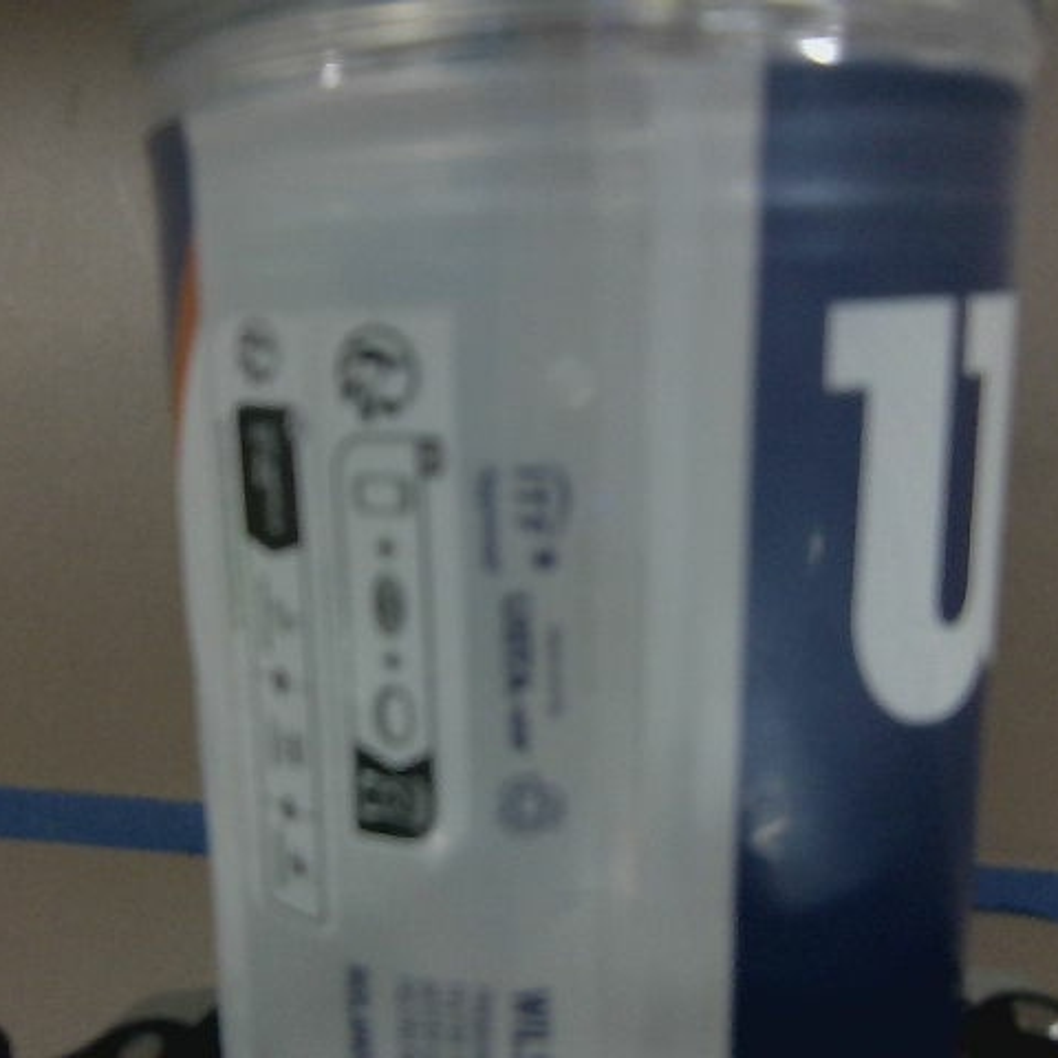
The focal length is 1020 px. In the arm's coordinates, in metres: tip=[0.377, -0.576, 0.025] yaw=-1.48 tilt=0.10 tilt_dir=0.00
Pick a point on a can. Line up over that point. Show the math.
Can: pixel (596, 318)
Going straight down, the gripper lands at: (555, 850)
Offset right in the picture ≈ -0.003 m
Offset up in the picture ≈ 0.074 m
Picture right, in the arm's axes = (cos(yaw), sin(yaw)) = (cos(-1.48), sin(-1.48)) = (0.091, -0.996)
Picture up, in the arm's axes = (-sin(yaw), cos(yaw)) = (0.996, 0.091)
Move = offset right * picture right + offset up * picture up = -0.003 * (0.091, -0.996) + 0.074 * (0.996, 0.091) = (0.073, 0.010) m
New position = tip + move = (0.377, -0.576) + (0.073, 0.010) = (0.450, -0.566) m
Distance to move = sqrt(0.073^2 + 0.010^2) = 0.074 m
Lined up to begin with (within 0.02 m)? 0.074 >= 0.02, so no
